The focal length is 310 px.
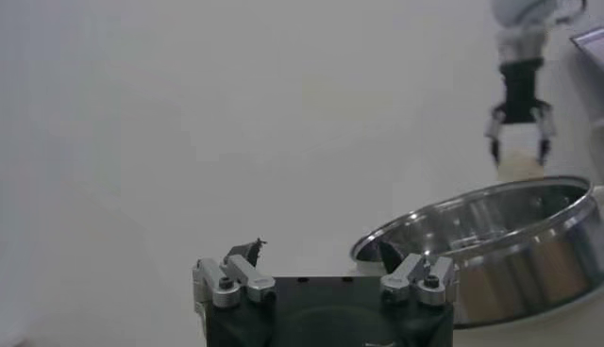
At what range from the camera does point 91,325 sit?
0.654 m

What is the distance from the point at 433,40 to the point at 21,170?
1030mm

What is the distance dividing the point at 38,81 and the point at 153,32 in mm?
263

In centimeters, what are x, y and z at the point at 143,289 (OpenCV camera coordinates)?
(-34.6, 24.3, 67.5)

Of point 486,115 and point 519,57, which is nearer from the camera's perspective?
point 519,57

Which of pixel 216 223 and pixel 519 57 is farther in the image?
pixel 216 223

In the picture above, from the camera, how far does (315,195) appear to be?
74.1cm

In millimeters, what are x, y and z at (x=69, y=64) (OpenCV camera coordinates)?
(-510, -250, 675)

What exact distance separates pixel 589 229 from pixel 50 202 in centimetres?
88.0

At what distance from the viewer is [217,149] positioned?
717 mm

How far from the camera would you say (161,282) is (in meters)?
0.682

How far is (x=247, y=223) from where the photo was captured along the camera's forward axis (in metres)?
0.713

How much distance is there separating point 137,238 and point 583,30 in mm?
1370

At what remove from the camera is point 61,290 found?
65.0cm

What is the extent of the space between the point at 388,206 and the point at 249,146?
0.365 metres

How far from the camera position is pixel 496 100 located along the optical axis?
85.6cm

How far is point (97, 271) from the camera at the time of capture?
26.15 inches

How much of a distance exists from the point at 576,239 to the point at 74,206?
32.76 inches

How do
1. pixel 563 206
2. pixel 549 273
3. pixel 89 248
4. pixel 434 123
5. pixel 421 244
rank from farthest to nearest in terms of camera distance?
pixel 434 123
pixel 89 248
pixel 421 244
pixel 563 206
pixel 549 273

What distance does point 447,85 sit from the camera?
832 mm

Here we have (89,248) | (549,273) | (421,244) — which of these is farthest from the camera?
(89,248)

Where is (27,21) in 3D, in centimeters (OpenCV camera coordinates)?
(-58.8, -33.7, 66.4)

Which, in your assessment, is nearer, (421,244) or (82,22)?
(421,244)
